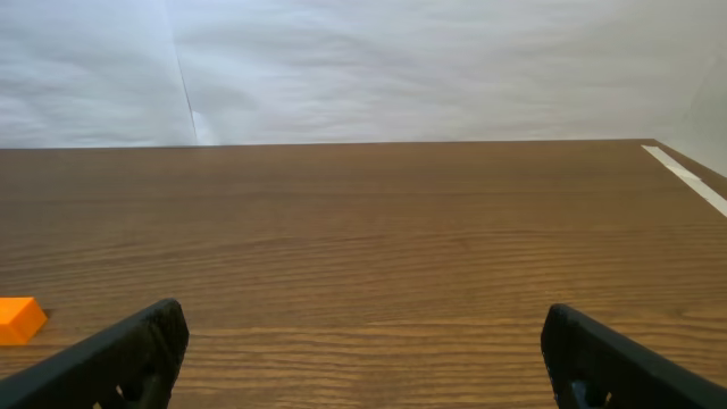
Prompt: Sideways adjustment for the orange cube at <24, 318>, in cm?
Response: Left 27.1 cm

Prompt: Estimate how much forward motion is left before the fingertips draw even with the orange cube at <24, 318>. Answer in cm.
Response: Approximately 13.9 cm

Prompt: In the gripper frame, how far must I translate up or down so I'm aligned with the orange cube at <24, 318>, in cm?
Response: Down 14.2 cm

